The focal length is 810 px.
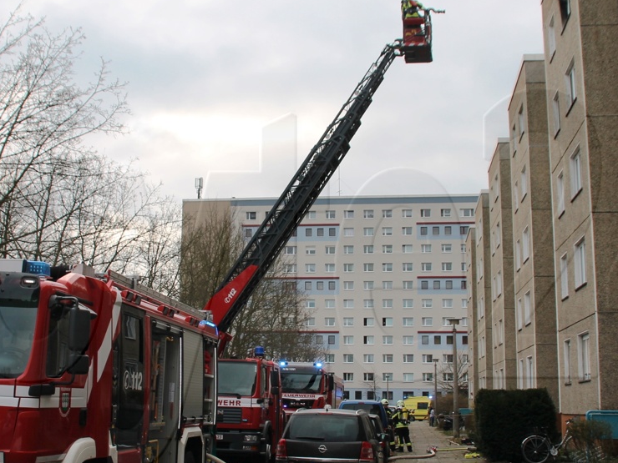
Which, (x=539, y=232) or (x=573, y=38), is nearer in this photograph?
(x=573, y=38)

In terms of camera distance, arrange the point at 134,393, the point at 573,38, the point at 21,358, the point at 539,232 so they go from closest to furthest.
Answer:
1. the point at 21,358
2. the point at 134,393
3. the point at 573,38
4. the point at 539,232

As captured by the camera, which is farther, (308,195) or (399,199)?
(399,199)

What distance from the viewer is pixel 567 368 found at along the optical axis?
77.2 ft

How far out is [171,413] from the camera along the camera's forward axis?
10786mm

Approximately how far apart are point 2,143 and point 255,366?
7.87 meters

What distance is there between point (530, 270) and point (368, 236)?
8605mm

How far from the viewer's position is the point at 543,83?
29.7m

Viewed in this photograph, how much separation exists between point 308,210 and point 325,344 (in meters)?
60.7

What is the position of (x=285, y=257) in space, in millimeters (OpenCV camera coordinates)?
(-1387, 1505, 46644)

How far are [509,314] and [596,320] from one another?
18294 mm

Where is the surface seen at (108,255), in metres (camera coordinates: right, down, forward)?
(-5.32, 0.64, 21.17)

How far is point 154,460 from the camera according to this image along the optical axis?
10.2 m

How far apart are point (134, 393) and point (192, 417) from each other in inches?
95.4

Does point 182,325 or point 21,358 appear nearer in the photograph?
point 21,358

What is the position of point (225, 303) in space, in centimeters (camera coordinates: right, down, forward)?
(-190, 163, 1815)

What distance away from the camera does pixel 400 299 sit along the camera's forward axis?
67196mm

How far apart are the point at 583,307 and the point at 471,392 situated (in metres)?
39.1

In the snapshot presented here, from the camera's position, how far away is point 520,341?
32.5m

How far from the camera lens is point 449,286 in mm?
76558

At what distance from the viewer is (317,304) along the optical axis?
240 ft

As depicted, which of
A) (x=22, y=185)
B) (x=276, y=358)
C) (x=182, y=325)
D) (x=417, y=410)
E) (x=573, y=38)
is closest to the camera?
(x=182, y=325)

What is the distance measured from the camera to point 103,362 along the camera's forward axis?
27.4 ft
